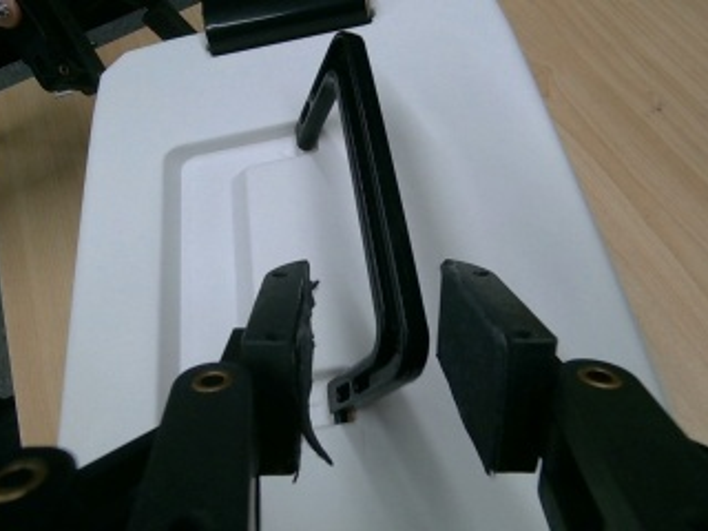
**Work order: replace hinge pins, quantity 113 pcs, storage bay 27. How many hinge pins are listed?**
113 pcs

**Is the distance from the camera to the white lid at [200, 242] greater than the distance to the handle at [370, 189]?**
Yes

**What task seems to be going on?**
Grasping a black handle

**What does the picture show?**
A black two-fingered gripper is positioned around a black handle on a white panel or lid, which rests on a wooden surface.

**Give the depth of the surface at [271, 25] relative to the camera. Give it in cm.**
Measured from the camera, the surface at [271, 25] is 19.6 cm away.

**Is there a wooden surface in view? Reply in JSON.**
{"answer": "yes"}

